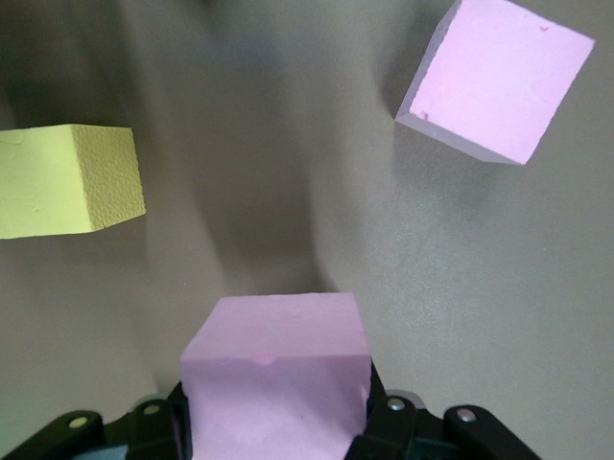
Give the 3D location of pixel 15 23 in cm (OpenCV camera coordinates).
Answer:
(-19.0, -13.5, 23.9)

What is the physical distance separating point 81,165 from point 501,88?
0.218 m

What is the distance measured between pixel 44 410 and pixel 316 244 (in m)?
0.273

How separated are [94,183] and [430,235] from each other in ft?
0.686

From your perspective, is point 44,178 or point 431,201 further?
point 431,201

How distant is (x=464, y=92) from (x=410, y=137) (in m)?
0.062

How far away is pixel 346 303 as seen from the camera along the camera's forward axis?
0.168m

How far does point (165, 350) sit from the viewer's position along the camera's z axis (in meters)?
0.285

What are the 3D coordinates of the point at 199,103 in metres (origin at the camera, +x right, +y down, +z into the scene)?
(-0.072, -0.084, 0.241)

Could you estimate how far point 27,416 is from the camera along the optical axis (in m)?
0.312

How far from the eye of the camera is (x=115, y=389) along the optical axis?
0.298 meters

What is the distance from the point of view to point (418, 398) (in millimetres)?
276

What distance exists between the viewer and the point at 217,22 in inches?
8.99

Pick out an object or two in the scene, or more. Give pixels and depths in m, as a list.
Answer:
- pink block (273,370): 0.117 m

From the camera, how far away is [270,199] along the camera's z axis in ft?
0.824

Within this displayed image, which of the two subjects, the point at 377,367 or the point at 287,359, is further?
the point at 377,367

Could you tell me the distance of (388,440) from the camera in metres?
0.091

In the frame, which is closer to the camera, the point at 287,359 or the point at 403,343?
the point at 287,359
